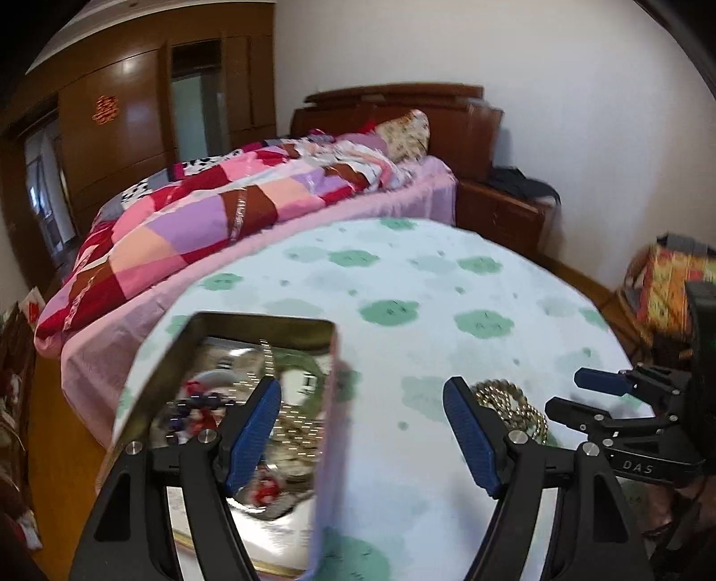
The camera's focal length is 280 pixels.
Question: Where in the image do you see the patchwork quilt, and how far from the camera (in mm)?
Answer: (215, 224), 722 mm

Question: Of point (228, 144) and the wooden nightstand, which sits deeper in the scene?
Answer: Point (228, 144) is farther.

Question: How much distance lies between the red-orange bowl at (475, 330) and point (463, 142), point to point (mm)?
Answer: I'd need a view that shows the red-orange bowl, and this one doesn't.

